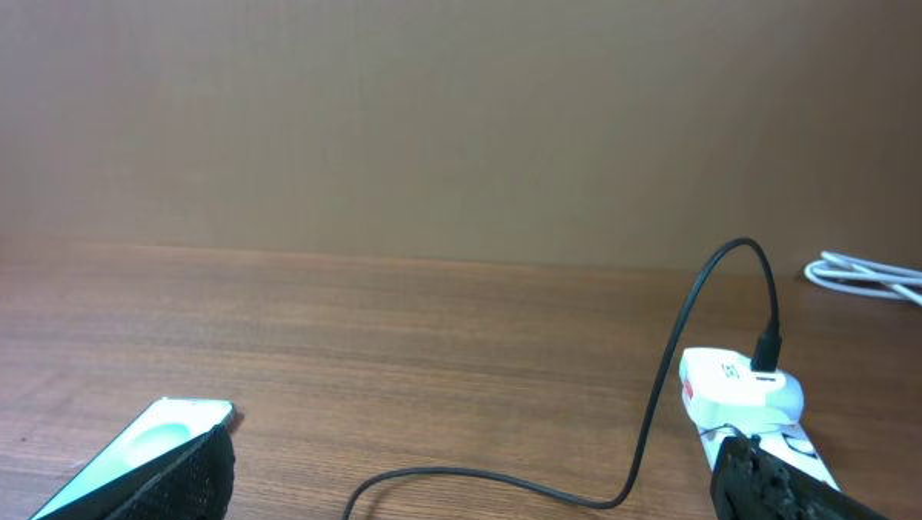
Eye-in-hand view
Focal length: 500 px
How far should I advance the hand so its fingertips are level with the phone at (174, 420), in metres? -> Around 0.215 metres
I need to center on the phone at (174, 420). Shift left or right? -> Left
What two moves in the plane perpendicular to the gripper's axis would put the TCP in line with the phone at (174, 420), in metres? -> Left: 0.223 metres, down: 0.178 metres
